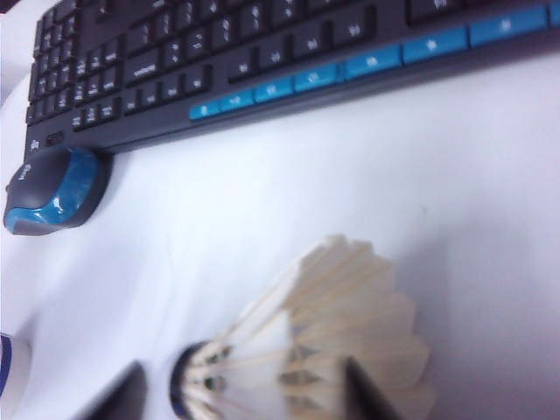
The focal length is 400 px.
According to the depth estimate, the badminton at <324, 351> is 9 cm from the camera.
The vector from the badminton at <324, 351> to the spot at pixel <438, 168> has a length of 8 cm.
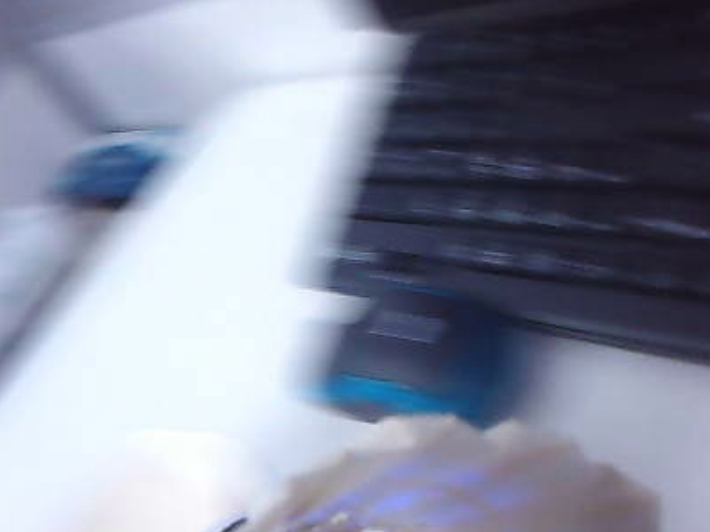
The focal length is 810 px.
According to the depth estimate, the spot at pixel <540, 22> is 36 cm from the camera.
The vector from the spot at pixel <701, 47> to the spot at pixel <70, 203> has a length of 58 cm.
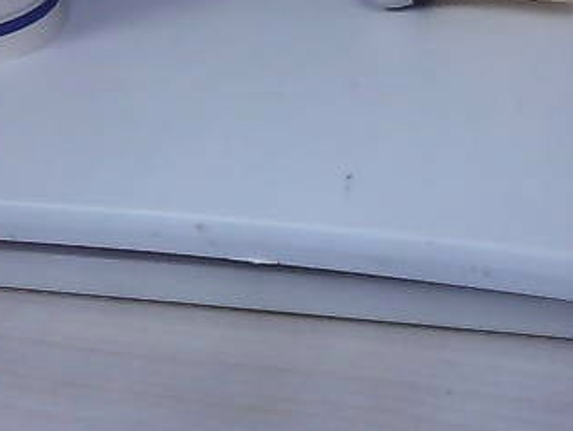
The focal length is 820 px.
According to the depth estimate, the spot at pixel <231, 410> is 28 cm from the camera.
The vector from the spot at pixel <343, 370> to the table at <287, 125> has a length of 9 cm.
